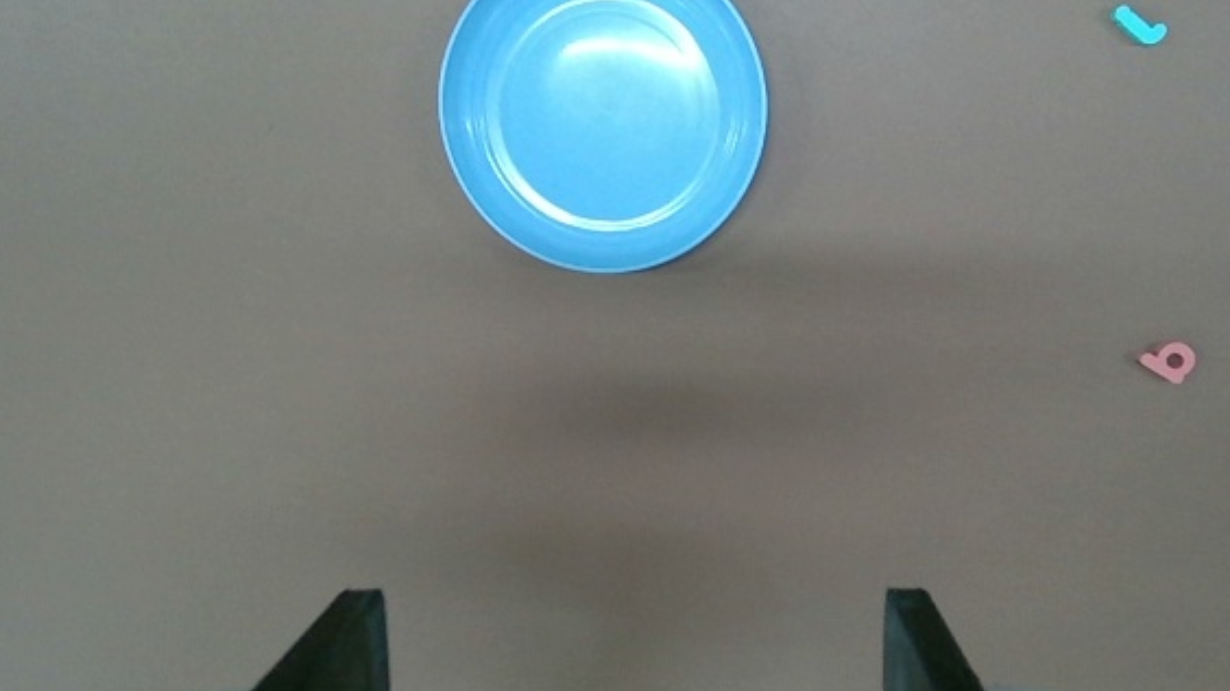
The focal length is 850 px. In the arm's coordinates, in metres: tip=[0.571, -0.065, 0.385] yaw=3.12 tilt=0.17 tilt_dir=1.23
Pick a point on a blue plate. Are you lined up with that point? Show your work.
Blue plate: pixel (603, 105)
Where the gripper would land: (707, 240)
Error right in the picture ≈ -0.065 m
Error up in the picture ≈ 0.082 m
Picture right, in the arm's axes = (cos(yaw), sin(yaw)) = (cos(3.12), sin(3.12)) = (-1.000, 0.022)
Picture up, in the arm's axes = (-sin(yaw), cos(yaw)) = (-0.022, -1.000)
Move = error right × picture right + error up × picture up = -0.065 × (-1.000, 0.022) + 0.082 × (-0.022, -1.000) = (0.063, -0.083) m
New position = tip + move = (0.571, -0.065) + (0.063, -0.083) = (0.634, -0.148) m
Distance to move = √(0.063² + (-0.083)²) = 0.104 m
Lined up (within 0.02 m)? 0.104 ≥ 0.02, so no
